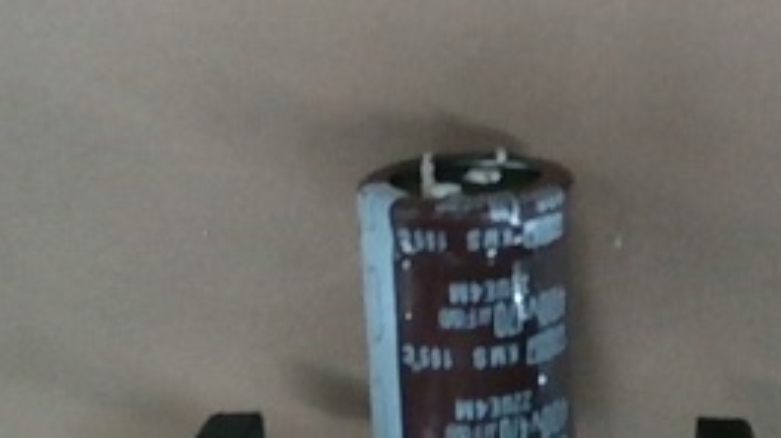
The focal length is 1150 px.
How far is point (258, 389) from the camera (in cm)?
18.3
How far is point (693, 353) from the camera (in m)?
0.18
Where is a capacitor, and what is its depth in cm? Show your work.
Pixel: (462, 229)
Endpoints: (368, 342), (566, 338)
Apparent span = √((566 − 368)² + (342 − 338)²) = 198 px
Actual span ≈ 2.7 cm
Depth = focal length × actual span ÷ apparent span = 1150 × 2.7 ÷ 198 = 15.7 cm
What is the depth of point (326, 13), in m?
0.17
